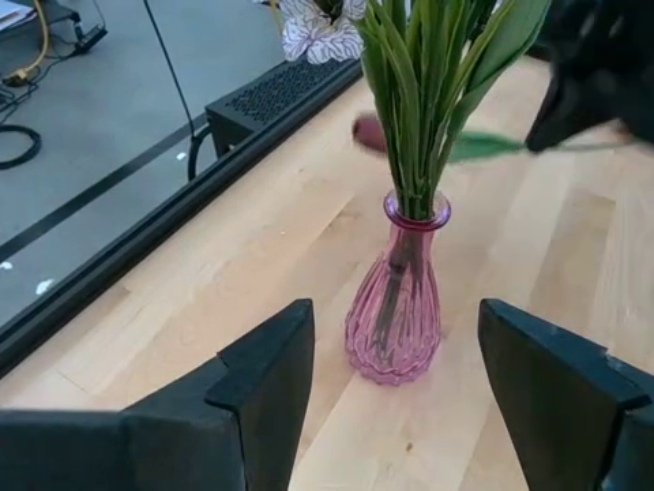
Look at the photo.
- point 90,283 observed depth: 36.7 cm
- point 229,37 observed depth: 278.1 cm
- point 60,373 observed depth: 33.2 cm
